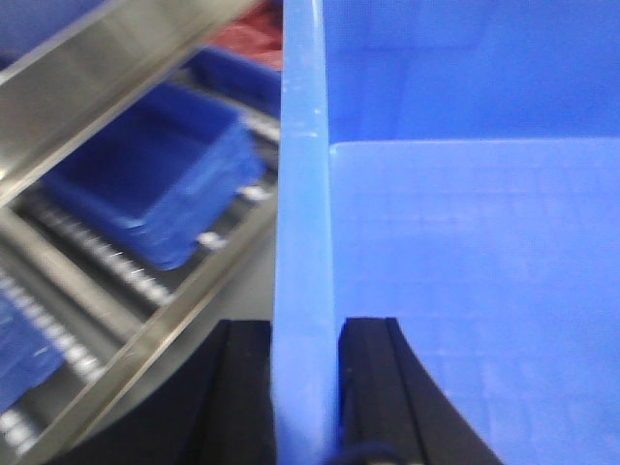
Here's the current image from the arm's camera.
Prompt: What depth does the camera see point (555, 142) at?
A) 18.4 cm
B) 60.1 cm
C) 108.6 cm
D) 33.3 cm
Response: D

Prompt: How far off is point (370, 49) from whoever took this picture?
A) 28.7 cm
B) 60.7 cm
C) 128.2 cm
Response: A

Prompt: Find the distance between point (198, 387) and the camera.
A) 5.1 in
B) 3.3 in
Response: B

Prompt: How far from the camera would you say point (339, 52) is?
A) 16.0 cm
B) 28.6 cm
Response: B

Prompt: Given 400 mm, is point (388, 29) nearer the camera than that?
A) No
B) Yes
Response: B

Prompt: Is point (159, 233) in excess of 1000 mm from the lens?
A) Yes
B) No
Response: B

